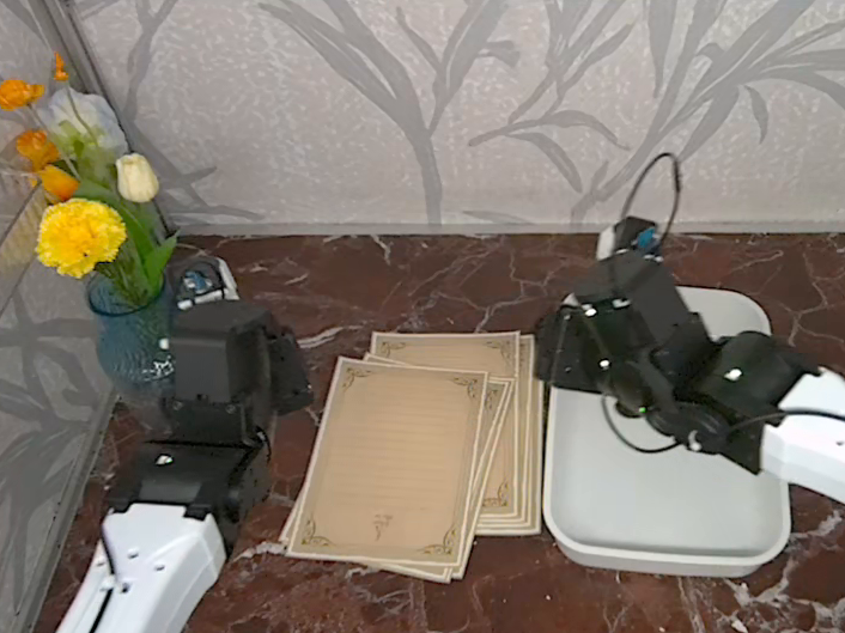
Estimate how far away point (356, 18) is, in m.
1.026
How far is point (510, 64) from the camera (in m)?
1.071
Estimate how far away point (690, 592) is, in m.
0.907
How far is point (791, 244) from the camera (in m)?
1.225
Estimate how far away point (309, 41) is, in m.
1.047
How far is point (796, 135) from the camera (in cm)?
116.1
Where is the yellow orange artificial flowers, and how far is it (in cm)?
(95, 223), 78.9 cm
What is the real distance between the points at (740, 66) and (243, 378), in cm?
73.6
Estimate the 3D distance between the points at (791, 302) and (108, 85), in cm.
89.5
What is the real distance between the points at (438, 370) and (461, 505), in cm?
19.5
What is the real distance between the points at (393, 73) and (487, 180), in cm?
20.2
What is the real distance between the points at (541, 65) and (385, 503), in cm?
54.9
